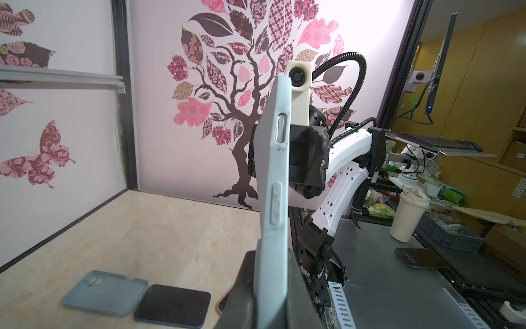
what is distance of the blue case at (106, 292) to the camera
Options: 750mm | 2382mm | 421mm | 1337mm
421mm
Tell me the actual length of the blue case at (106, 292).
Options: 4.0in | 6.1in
6.1in
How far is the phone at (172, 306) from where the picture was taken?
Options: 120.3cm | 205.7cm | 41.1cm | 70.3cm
41.1cm
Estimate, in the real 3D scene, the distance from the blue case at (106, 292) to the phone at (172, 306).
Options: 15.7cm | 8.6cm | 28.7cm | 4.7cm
15.7cm
